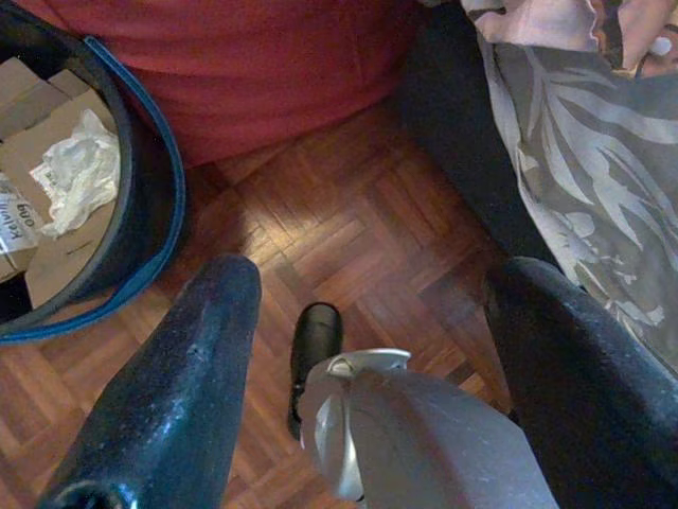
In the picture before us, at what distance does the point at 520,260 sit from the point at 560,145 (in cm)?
31.8

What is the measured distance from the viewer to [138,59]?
378 mm

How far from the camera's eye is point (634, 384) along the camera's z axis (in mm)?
60

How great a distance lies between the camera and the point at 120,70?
369 millimetres

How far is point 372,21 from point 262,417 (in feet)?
1.795

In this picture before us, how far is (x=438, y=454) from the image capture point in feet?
0.534

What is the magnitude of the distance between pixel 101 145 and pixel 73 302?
0.169 m

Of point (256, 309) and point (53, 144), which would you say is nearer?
point (256, 309)

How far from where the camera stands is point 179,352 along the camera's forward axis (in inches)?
2.53

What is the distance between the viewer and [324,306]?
0.634 m

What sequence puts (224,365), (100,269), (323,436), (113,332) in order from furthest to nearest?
(113,332) → (100,269) → (323,436) → (224,365)

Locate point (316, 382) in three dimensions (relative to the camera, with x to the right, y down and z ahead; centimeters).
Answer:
(-1.9, 11.8, 38.9)

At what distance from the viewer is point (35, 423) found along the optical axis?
616mm

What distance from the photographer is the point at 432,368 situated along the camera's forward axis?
2.091 ft

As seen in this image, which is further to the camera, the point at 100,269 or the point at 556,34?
the point at 100,269

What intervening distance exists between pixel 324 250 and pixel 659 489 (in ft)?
1.948

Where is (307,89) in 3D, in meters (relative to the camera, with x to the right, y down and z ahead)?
(-0.036, -0.202, 0.527)

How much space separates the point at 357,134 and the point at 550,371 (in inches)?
24.07

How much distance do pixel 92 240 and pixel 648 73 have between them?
1.613 feet

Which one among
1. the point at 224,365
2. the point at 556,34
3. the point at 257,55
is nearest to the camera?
the point at 224,365

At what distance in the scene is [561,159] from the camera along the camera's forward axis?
368mm

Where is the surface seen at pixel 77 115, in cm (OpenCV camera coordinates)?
(-28.0, -14.9, 45.9)

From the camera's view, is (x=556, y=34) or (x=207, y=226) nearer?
(x=556, y=34)
